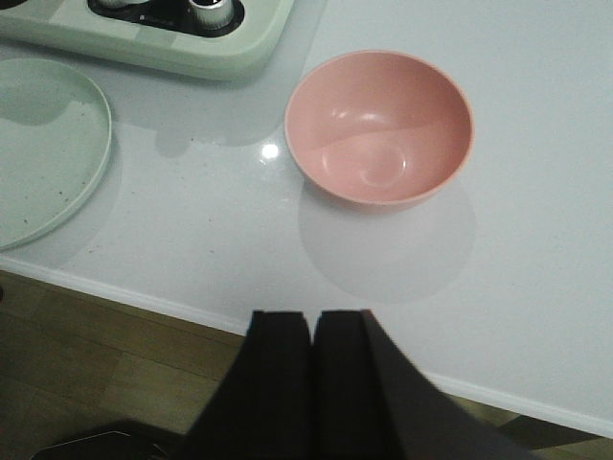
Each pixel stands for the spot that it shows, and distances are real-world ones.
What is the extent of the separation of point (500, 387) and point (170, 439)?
2.964 ft

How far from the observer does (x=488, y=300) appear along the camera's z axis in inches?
13.22

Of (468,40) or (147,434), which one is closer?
(468,40)

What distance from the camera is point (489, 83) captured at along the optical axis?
42.0cm

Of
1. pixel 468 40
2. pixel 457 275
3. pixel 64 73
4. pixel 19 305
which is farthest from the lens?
pixel 19 305

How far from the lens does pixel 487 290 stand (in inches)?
13.33

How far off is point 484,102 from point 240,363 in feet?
1.268

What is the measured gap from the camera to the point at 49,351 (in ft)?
3.671

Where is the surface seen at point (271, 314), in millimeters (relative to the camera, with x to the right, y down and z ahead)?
(-7, 22, 107)

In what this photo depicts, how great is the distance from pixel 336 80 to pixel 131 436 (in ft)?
2.996

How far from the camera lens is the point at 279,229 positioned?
365mm

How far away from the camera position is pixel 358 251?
13.99 inches

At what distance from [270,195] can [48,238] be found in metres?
0.173

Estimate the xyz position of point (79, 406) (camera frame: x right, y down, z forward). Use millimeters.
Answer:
(-501, 419, 1062)

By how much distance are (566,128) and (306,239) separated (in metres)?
0.237

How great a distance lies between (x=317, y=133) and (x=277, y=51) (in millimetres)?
114

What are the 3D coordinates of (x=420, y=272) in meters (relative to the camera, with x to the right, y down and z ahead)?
(0.085, 0.039, 0.346)

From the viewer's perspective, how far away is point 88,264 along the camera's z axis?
14.00 inches

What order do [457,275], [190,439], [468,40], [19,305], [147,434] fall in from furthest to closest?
[19,305] → [147,434] → [468,40] → [457,275] → [190,439]

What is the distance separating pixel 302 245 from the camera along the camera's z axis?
0.359m

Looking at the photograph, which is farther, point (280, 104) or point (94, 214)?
point (280, 104)

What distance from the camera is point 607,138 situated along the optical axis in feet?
1.284

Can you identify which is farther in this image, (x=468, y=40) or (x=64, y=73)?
(x=468, y=40)
